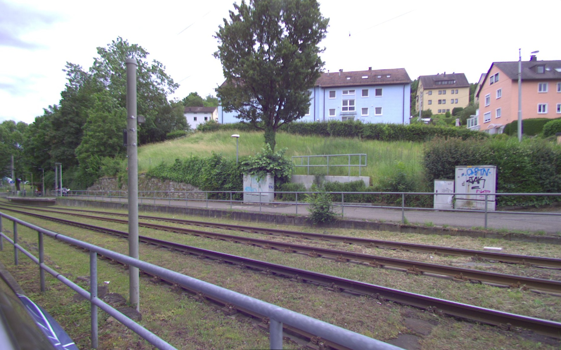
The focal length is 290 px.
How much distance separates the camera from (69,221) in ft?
50.4

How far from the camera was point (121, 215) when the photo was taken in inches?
681

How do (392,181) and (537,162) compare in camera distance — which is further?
(392,181)

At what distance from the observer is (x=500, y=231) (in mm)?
6855

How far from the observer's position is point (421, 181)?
36.4ft

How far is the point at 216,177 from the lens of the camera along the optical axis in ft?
61.3

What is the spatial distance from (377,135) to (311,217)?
79.8 feet

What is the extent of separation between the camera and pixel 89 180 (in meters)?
36.7

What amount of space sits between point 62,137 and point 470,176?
48.5 meters

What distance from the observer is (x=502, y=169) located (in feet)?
30.7

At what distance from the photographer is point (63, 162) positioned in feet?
138

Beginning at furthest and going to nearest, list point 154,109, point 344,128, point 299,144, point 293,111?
point 154,109
point 344,128
point 299,144
point 293,111

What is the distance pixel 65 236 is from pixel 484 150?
14.4m

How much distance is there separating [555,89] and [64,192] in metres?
68.0

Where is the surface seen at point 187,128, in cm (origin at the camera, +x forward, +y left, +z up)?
(5633, 1719, 857)

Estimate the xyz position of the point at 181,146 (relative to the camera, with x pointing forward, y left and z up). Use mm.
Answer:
(30395, 9859, 2762)

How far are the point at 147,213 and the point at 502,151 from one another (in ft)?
52.9

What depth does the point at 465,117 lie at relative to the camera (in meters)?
62.1

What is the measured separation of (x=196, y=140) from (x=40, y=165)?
118 ft

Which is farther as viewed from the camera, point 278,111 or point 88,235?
point 278,111

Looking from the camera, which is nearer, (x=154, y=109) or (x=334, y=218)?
(x=334, y=218)

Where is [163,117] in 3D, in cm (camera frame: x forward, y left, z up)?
(5224, 2022, 995)

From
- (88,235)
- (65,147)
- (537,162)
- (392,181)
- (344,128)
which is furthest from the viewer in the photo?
(65,147)
